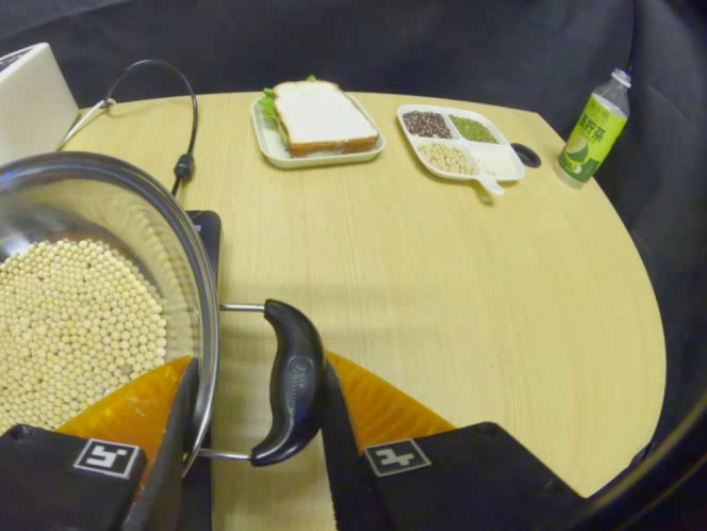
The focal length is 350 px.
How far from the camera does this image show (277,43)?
44.1 centimetres

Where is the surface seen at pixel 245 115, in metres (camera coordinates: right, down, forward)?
(-0.132, -0.223, 0.391)

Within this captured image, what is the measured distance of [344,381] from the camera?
0.13 metres

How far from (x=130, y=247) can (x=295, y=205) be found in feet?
0.59

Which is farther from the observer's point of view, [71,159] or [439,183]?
[439,183]

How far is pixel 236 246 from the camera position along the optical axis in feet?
0.95

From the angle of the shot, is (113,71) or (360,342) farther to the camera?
(113,71)

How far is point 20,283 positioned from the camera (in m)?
0.15

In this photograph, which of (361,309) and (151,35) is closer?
(361,309)

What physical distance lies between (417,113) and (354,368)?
418mm

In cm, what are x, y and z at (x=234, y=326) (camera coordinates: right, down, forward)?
(-9.0, 5.6, 25.2)

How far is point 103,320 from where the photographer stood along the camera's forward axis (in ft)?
0.54

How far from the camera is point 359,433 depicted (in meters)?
0.09

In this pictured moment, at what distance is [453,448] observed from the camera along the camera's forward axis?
8.1cm

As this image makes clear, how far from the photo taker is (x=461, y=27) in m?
0.47

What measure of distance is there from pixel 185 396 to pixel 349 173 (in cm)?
31.5

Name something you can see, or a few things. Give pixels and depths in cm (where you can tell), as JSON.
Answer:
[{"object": "sandwich plate", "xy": [316, 119], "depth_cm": 34.7}, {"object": "divided dish", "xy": [459, 141], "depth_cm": 40.9}, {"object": "cooktop", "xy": [206, 237]}, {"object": "green bottle", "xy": [591, 130]}, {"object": "pot", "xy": [14, 221], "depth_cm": 14.9}]

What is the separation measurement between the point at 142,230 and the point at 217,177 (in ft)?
0.60
